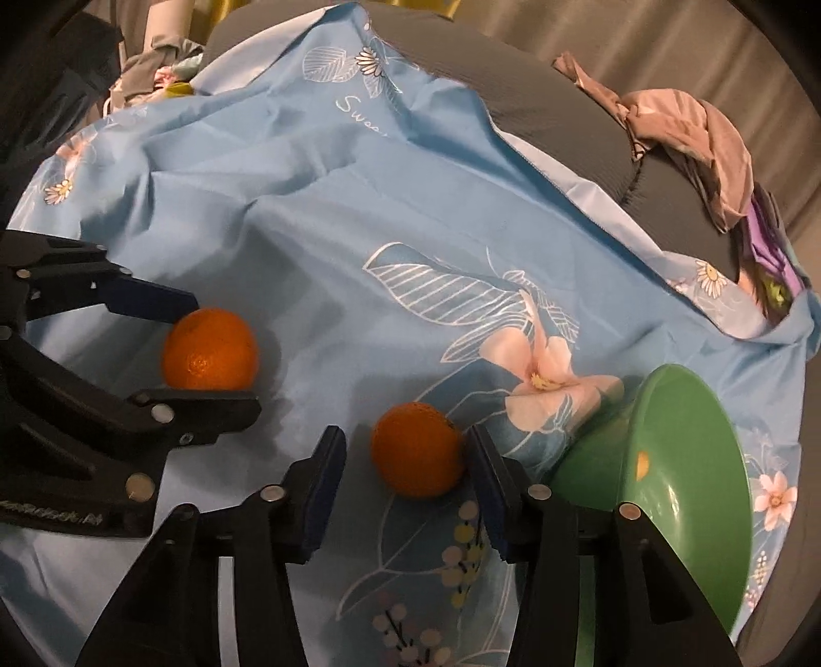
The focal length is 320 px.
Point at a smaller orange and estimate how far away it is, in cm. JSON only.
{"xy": [416, 449], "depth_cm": 11.2}
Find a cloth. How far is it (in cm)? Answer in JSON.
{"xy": [359, 205], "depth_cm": 21.8}
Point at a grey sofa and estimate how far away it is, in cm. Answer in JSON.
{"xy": [513, 102], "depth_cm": 30.0}
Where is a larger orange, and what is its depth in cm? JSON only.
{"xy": [210, 350], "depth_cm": 10.4}
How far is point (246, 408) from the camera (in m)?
0.11
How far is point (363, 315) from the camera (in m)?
0.17
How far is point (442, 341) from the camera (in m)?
0.17
